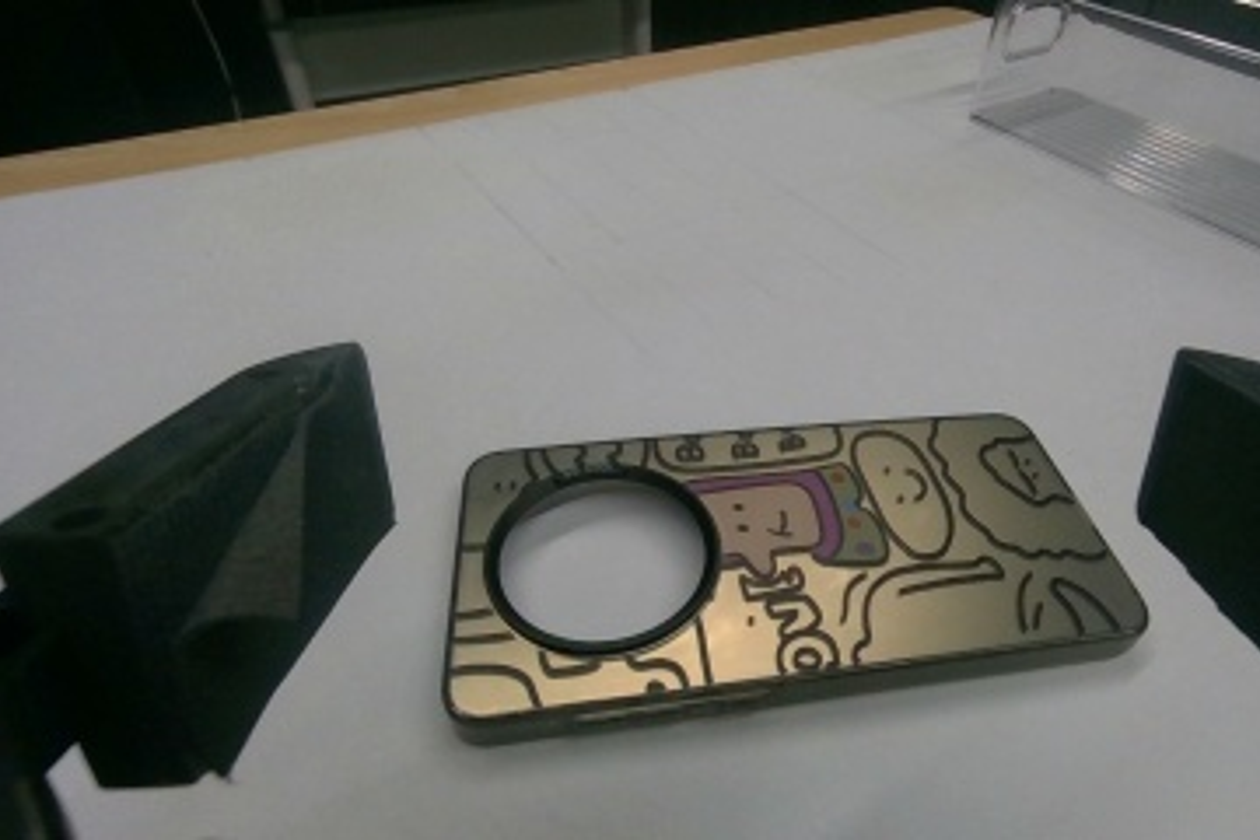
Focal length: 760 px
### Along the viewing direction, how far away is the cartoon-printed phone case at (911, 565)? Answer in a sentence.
The estimated depth of the cartoon-printed phone case at (911, 565) from the camera is 7.5 in.

